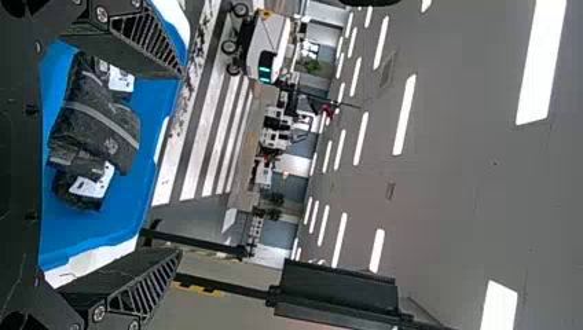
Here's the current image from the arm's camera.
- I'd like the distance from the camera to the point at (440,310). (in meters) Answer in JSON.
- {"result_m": 2.66}
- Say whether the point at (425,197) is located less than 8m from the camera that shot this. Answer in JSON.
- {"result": true}
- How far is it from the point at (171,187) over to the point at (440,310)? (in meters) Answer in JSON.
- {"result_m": 2.77}
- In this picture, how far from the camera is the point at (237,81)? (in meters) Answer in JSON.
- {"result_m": 4.74}
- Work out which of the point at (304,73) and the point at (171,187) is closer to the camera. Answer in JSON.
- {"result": "point at (171,187)"}
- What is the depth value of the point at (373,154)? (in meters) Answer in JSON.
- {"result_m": 5.77}
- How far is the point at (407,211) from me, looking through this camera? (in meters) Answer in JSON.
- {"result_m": 3.80}
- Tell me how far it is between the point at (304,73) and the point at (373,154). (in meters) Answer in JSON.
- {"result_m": 7.88}
